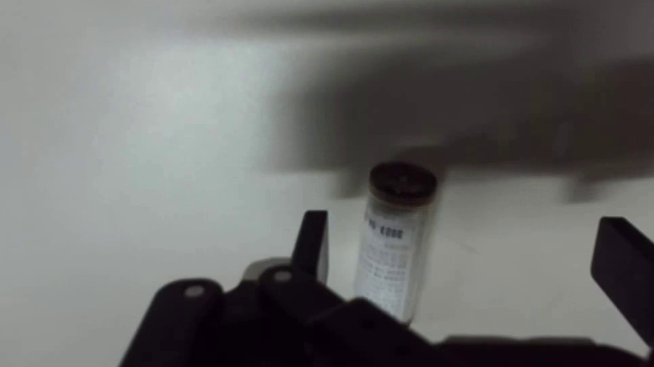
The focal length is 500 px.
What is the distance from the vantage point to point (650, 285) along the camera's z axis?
4.83 inches

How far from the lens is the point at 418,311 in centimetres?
21.2

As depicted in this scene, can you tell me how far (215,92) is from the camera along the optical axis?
175mm

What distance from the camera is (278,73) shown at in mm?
170

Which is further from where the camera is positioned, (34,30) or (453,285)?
(453,285)

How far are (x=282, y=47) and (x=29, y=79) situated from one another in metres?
0.087

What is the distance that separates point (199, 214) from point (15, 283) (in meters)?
0.085

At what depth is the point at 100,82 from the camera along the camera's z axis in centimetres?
17.6

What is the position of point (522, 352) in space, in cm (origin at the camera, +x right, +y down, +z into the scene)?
(3.7, 3.2, 9.2)

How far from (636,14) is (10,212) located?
9.29 inches

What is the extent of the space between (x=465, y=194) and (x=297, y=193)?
0.209 feet

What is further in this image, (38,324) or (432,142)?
(38,324)

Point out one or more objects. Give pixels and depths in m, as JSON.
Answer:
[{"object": "black linkage", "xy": [374, 341], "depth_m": 0.087}, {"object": "printed label", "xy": [384, 266], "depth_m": 0.178}]

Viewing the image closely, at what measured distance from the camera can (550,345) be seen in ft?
0.306

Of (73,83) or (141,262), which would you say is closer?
(73,83)

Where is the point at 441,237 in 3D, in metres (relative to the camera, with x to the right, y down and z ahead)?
(0.046, 0.022, 0.195)

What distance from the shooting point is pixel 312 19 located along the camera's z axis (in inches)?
6.37

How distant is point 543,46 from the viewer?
16.0 centimetres
